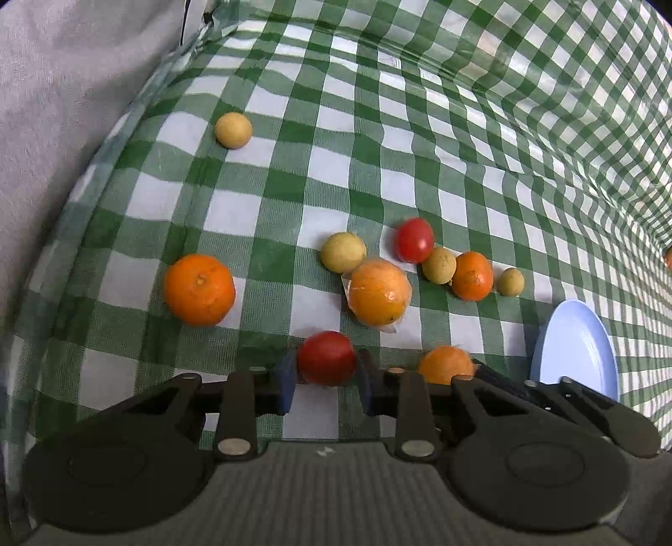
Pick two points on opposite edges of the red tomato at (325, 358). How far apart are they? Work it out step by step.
Physical span ≈ 2.6 cm
Opposite edges: (325, 331), (325, 385)
Apparent span = 385 − 331 = 54 px
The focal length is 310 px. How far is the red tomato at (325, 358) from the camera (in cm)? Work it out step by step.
Depth = focal length × physical span / apparent span = 310 × 2.6 / 54 = 14.9 cm
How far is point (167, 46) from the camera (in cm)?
19.9
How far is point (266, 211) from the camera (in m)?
0.202
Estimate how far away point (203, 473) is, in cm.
4.9
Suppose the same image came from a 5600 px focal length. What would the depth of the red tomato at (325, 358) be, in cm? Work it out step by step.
Depth = focal length × physical span / apparent span = 5600 × 2.6 / 54 = 269.6 cm
